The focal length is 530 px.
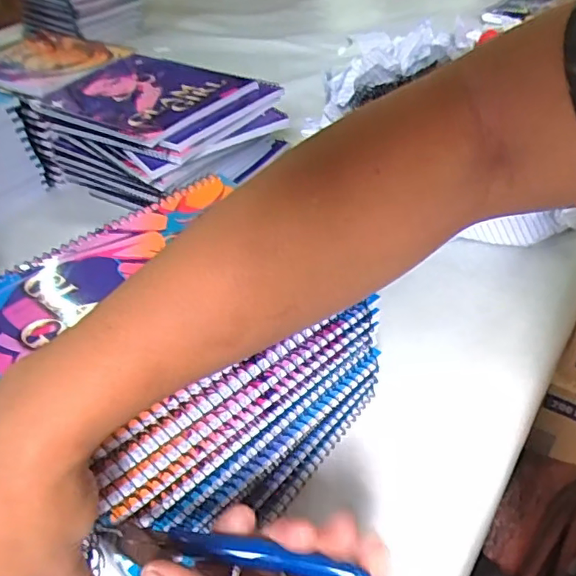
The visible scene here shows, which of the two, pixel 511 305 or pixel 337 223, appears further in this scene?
pixel 511 305

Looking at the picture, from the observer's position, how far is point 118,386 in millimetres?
180

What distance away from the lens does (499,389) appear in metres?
0.378

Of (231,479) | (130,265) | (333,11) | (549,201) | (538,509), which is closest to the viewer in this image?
(549,201)

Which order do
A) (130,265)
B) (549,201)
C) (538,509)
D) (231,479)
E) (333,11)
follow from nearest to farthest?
(549,201)
(231,479)
(130,265)
(538,509)
(333,11)

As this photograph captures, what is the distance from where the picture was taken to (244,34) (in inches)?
41.38

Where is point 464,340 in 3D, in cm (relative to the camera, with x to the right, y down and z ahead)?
(13.6, 4.1, 40.8)

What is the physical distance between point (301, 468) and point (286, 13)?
1.019m

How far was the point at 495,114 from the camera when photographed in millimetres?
194

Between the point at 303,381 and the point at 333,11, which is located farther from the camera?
the point at 333,11

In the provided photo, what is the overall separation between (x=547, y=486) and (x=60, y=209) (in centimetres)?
57.7

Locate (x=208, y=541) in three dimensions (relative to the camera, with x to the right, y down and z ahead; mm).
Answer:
(-36, 113, 236)

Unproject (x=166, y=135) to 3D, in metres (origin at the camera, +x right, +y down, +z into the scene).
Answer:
(-0.107, -0.135, 0.470)

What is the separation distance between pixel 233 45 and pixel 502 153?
94.1cm

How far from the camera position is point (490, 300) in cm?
43.5

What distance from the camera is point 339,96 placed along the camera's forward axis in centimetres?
57.1

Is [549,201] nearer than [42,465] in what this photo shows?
No

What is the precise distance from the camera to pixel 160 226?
0.362 metres

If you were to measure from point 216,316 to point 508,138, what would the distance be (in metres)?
0.126

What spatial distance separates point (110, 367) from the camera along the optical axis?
7.07 inches

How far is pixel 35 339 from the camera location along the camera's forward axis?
288 mm

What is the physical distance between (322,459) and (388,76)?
1.464ft
